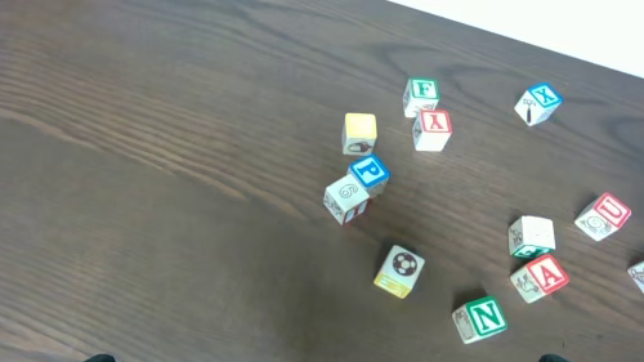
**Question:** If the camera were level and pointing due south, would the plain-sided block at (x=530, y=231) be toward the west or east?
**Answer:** west

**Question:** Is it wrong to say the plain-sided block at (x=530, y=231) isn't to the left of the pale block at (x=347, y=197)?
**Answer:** no

